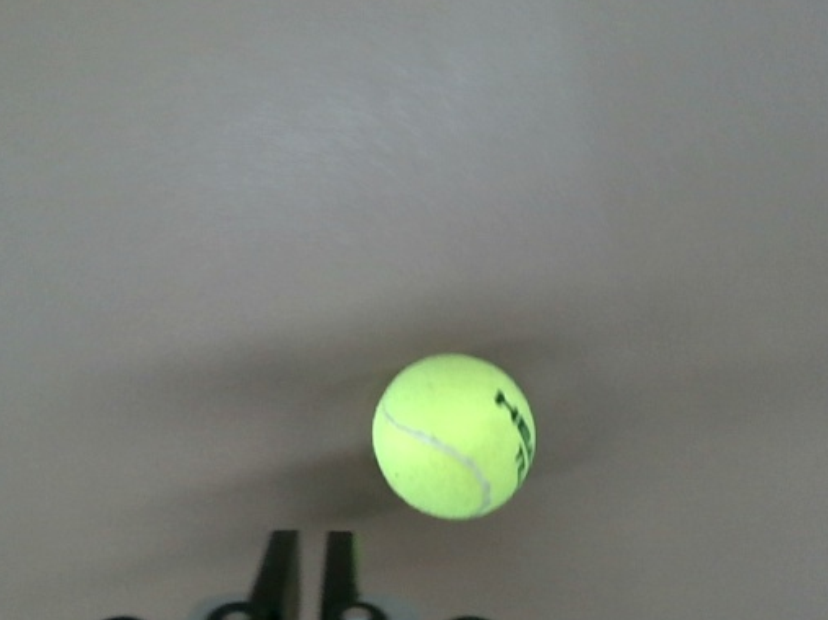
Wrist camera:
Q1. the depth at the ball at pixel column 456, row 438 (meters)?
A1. 0.240

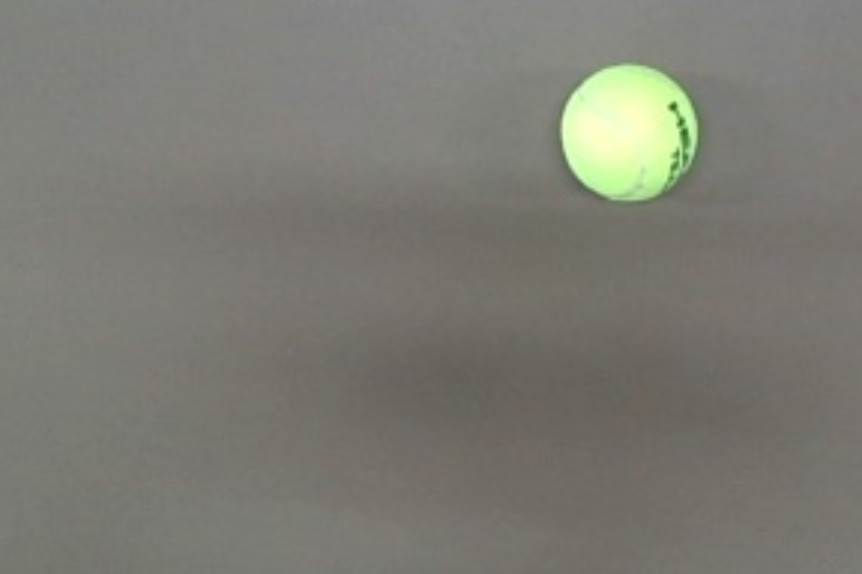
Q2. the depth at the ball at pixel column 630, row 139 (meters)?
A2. 0.545

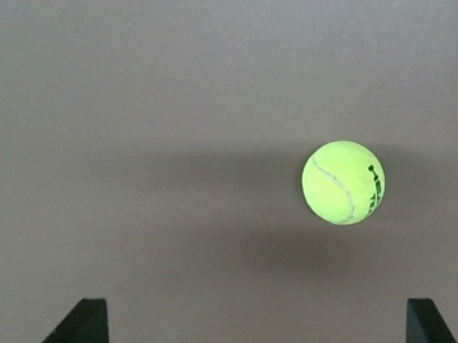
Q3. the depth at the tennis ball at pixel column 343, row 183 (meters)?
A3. 0.388

